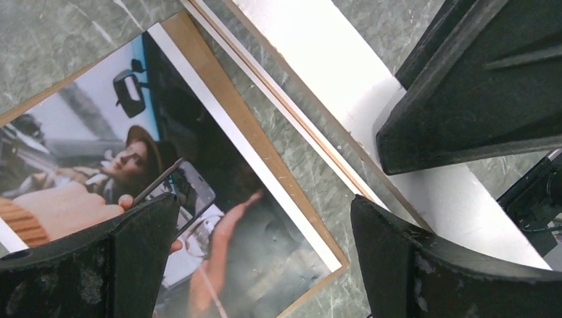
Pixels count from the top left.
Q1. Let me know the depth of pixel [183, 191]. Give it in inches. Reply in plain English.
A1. Close to 15.5 inches.

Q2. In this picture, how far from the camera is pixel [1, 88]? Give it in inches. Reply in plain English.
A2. Pixel [1, 88] sits about 14.1 inches away.

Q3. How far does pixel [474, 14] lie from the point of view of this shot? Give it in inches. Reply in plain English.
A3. I'd say 3.1 inches.

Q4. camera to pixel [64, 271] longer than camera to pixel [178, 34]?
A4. nope

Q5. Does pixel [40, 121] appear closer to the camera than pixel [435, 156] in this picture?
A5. nope

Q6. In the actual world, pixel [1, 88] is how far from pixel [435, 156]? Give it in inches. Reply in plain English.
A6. Looks like 18.3 inches.

